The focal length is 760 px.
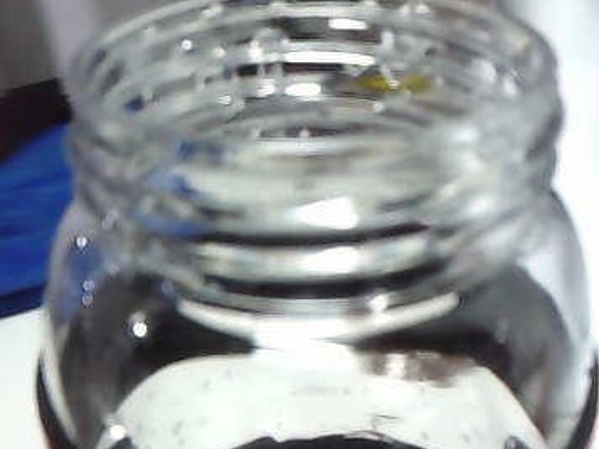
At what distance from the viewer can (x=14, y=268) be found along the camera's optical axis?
0.395 meters

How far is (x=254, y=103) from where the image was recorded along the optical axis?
9.7 cm

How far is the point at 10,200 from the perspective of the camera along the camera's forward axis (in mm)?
494

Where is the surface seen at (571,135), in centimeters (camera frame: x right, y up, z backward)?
(10.3, 3.4, -29.2)

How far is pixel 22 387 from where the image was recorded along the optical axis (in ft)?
1.145

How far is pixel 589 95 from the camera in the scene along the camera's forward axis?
0.936 feet

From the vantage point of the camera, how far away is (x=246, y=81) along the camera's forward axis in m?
0.097

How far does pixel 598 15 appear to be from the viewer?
0.892ft

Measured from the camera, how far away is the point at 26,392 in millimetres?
346

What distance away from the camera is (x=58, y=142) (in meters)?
0.584
